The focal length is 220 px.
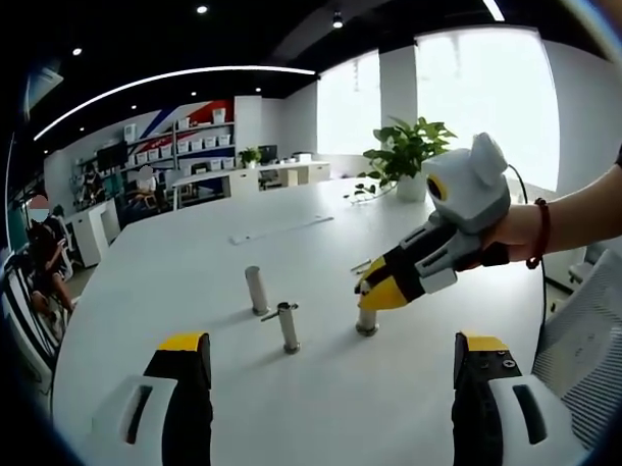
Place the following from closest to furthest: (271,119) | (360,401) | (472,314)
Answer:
(360,401), (472,314), (271,119)

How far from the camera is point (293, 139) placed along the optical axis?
531.9cm

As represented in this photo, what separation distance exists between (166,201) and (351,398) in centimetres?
434.6

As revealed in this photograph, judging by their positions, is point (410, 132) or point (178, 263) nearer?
point (178, 263)

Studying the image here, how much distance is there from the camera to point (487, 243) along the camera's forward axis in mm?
148

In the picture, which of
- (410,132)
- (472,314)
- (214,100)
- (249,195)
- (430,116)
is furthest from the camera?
(214,100)

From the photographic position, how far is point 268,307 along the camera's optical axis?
0.275 m

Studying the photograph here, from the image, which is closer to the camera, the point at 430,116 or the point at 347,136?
the point at 430,116

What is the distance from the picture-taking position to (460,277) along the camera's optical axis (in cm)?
30.6

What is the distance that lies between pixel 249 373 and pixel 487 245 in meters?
0.265

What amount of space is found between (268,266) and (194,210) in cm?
65.8

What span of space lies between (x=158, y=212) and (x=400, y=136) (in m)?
4.059

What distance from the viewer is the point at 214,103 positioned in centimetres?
444.1

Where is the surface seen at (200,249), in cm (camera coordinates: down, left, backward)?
(3.7, 26.6, -46.9)

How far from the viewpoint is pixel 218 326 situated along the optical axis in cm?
24.3

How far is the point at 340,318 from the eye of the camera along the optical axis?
255 mm

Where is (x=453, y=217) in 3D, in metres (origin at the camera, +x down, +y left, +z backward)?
(-0.015, -0.129, -0.166)

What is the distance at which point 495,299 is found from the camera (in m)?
0.237

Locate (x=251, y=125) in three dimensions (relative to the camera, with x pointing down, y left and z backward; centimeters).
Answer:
(-278.2, 158.6, -499.5)

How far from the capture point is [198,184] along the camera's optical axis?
14.198 ft

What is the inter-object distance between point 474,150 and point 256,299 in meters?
0.282

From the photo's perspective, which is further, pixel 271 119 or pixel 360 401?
pixel 271 119

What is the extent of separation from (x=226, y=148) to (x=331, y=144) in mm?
2615
